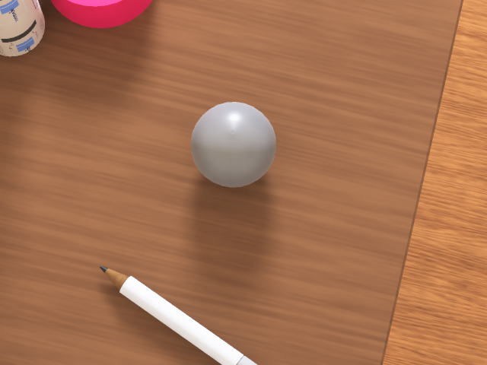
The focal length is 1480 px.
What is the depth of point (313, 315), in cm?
115.1
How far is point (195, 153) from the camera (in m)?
1.14
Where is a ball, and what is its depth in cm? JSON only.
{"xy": [233, 144], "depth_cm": 111.9}
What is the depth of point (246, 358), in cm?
113.0
